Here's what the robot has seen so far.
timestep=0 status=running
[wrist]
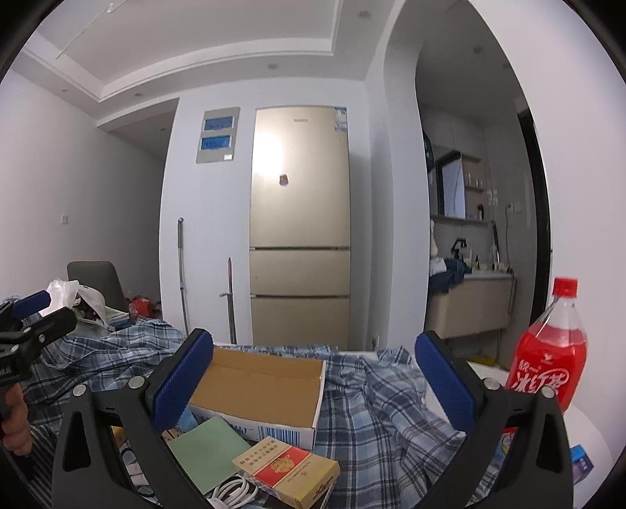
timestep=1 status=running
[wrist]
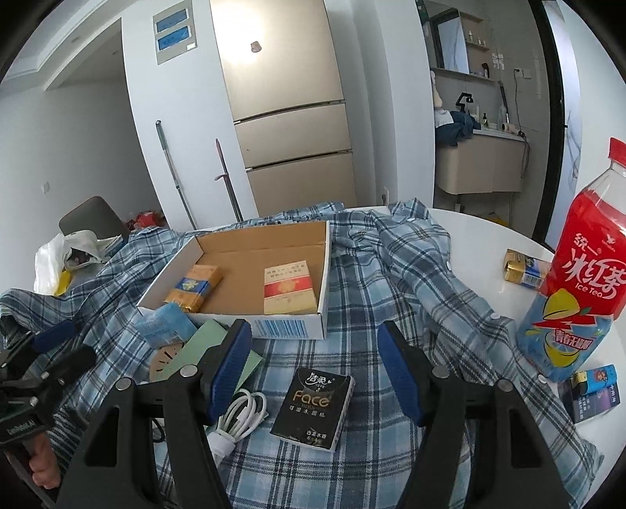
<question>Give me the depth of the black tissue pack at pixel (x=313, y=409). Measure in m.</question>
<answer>0.15</answer>
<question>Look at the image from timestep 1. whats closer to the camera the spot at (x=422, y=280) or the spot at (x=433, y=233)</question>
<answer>spot at (x=422, y=280)</answer>
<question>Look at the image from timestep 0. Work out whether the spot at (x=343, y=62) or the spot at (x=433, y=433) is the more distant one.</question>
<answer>spot at (x=343, y=62)</answer>
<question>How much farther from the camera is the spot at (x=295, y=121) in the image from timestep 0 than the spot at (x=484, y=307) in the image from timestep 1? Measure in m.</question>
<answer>0.96</answer>
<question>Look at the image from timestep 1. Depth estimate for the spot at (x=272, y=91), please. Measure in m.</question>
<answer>0.87</answer>
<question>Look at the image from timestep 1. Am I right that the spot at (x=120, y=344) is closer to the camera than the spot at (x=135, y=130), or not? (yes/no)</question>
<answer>Yes.</answer>
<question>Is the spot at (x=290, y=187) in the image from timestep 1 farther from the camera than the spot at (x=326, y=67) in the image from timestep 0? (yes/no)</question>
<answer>No.</answer>
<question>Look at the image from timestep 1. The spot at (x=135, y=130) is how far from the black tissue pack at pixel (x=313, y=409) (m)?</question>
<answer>3.92</answer>
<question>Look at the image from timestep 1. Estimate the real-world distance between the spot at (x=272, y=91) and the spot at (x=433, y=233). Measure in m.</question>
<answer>0.98</answer>
